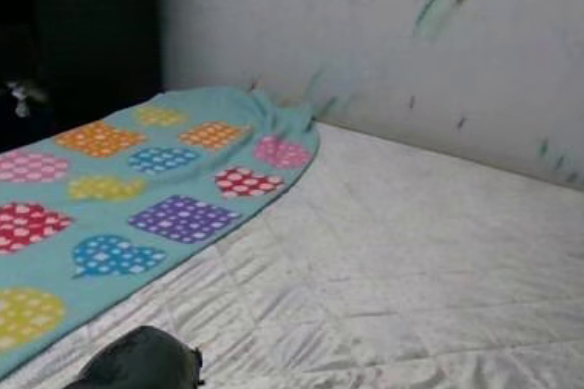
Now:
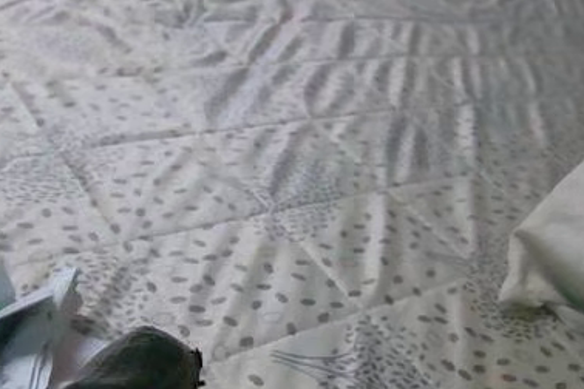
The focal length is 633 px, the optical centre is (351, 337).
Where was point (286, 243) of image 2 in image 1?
out of view
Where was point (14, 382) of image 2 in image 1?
out of view
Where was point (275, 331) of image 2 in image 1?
out of view
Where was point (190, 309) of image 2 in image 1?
out of view
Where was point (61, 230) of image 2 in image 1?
out of view
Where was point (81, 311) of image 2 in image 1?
out of view
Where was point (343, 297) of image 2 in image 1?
out of view
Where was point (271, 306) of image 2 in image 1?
out of view
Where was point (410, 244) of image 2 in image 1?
out of view
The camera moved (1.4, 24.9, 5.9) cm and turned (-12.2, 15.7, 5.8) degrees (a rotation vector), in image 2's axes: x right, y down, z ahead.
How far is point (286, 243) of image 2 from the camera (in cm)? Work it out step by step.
Same point in image 1: out of view, so can't triangulate
Estimated depth ≈ 39.3 cm
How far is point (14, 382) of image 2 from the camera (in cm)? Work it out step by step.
Same point in image 1: out of view, so can't triangulate
Estimated depth ≈ 25.4 cm
